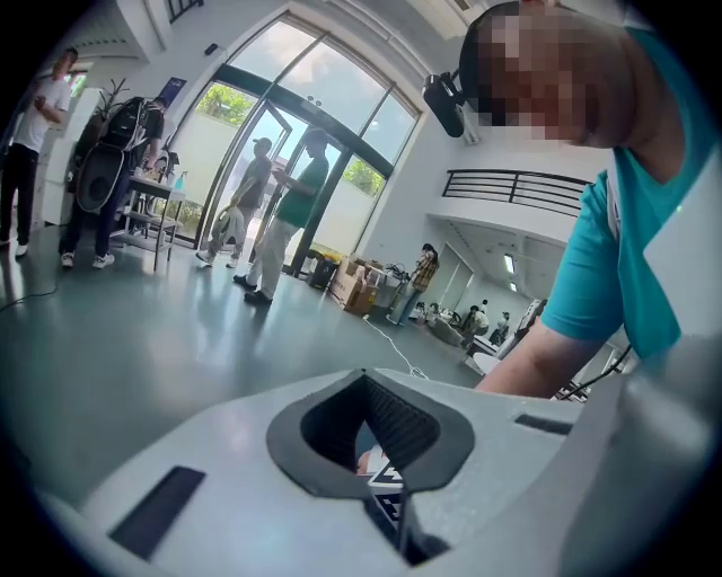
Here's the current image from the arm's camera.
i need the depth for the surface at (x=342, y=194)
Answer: Looks like 2.745 m.
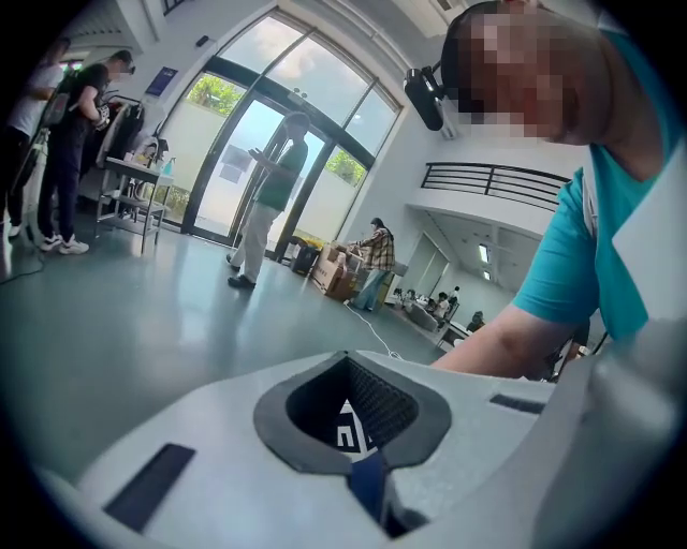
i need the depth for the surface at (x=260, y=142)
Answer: Looks like 1.876 m.
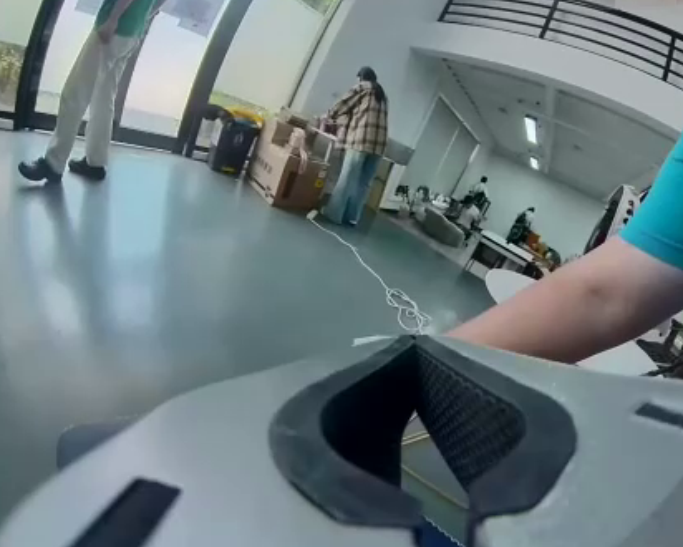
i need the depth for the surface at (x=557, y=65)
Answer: Looks like 1.281 m.
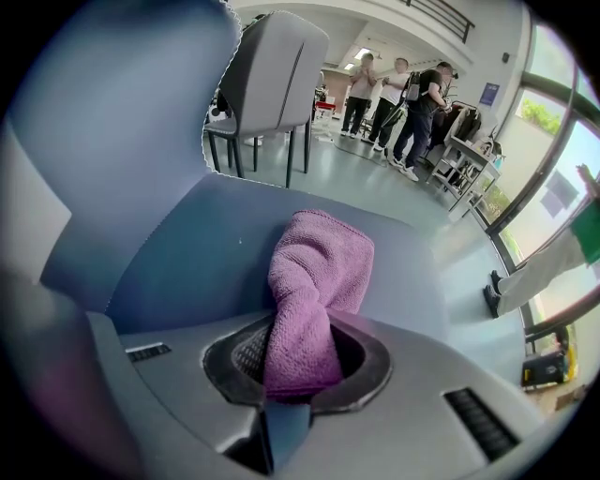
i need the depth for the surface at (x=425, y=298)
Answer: Looks like 0.128 m.
